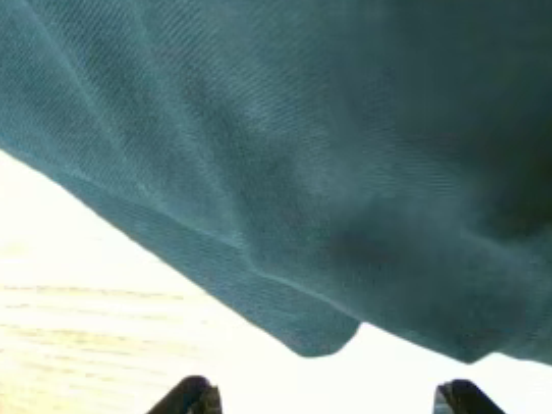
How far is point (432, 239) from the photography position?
0.171m

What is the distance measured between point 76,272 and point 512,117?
0.574 feet

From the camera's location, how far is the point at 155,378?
26.3 cm

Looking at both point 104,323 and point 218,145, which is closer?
point 218,145

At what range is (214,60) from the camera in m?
0.167

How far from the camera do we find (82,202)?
9.28 inches

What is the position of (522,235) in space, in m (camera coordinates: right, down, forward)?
(0.061, 0.007, 0.160)

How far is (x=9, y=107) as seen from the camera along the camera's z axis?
8.57 inches

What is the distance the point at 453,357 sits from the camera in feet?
0.620

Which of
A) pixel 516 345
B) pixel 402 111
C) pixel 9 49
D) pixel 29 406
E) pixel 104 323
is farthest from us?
pixel 29 406

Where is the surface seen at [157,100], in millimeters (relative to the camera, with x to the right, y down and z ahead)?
(-32, -29, 184)

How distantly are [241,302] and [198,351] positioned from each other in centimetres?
3.6

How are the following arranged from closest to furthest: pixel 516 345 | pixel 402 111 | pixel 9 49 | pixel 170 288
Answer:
1. pixel 402 111
2. pixel 516 345
3. pixel 9 49
4. pixel 170 288

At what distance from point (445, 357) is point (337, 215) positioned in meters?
0.055

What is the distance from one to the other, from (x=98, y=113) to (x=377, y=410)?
0.417 feet

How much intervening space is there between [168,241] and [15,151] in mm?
64

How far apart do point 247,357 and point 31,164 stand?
0.101 metres

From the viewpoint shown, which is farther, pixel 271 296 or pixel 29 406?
pixel 29 406

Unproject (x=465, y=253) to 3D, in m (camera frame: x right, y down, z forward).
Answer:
(0.049, 0.012, 0.169)

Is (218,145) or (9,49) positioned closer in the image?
(218,145)

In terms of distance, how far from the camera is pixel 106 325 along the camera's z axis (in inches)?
10.34

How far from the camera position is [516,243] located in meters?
0.161

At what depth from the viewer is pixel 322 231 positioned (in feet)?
0.598
